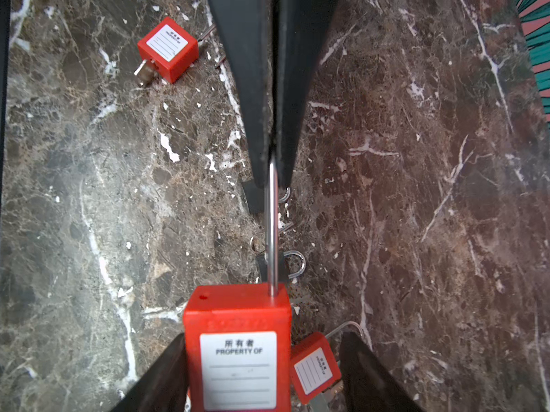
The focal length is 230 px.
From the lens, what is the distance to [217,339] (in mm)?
76

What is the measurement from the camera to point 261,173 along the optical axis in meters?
0.08

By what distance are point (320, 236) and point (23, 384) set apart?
0.28 m

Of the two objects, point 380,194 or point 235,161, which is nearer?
point 235,161

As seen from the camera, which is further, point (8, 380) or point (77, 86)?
point (77, 86)

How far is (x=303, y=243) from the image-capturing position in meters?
0.25

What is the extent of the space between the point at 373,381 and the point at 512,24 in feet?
1.96

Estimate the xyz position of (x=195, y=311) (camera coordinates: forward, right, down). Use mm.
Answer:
(76, -27, 33)

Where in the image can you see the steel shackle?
[272, 227]

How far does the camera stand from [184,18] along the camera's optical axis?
0.26 m

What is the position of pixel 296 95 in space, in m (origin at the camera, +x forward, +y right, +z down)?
(0.070, 0.006, -0.030)

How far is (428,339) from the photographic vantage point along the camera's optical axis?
27.4cm

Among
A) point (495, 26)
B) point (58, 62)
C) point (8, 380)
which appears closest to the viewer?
point (8, 380)

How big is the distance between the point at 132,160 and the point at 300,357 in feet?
0.78

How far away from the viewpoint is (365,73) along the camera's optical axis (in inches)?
12.43

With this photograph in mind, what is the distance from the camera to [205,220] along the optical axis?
0.23m

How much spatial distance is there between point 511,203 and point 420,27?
268 millimetres

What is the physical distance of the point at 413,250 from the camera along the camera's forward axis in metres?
0.29
